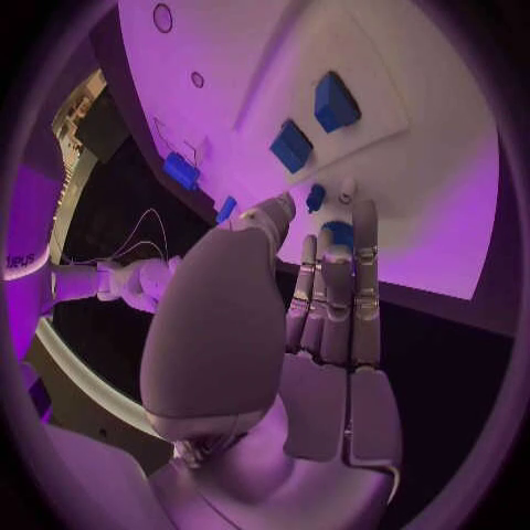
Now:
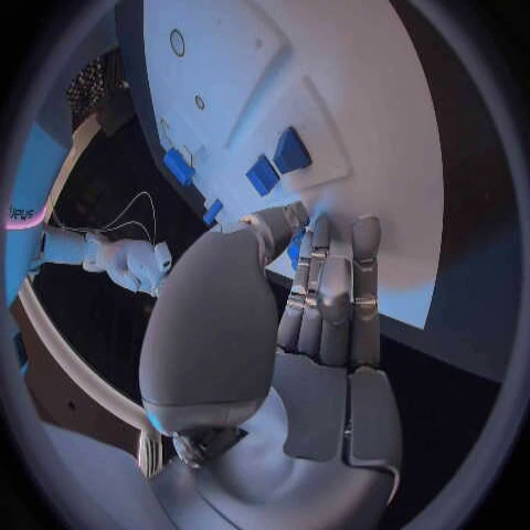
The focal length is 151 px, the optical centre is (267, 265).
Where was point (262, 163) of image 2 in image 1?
[290, 130]
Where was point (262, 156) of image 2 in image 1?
[288, 121]
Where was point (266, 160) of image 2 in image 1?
[294, 125]
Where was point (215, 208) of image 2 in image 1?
[227, 207]
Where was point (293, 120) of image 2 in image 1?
[332, 62]
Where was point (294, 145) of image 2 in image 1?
[337, 94]
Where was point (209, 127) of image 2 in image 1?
[211, 108]
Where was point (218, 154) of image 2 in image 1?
[225, 140]
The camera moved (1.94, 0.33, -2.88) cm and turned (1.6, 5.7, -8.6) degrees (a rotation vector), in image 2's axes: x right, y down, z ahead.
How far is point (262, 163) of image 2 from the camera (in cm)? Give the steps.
In image 1: (290, 130)
Lens distortion: too large to triangulate
Depth by eye ≈ 10.8 cm
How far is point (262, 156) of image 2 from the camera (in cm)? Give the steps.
In image 1: (288, 121)
Lens distortion: too large to triangulate
Depth by eye ≈ 10.9 cm
